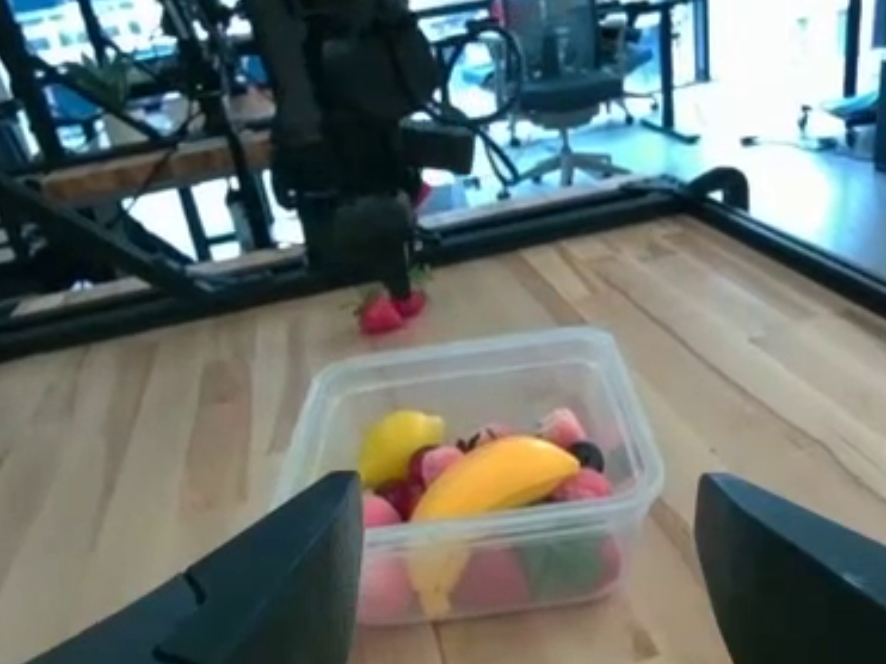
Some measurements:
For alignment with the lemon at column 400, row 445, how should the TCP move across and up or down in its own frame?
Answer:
To center the lemon at column 400, row 445 on the tool axis, the gripper moves 5.2 centimeters left and 12.5 centimeters down.
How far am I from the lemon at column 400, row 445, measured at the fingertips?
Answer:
Right now, the lemon at column 400, row 445 is 31.3 centimeters from the gripper tips.
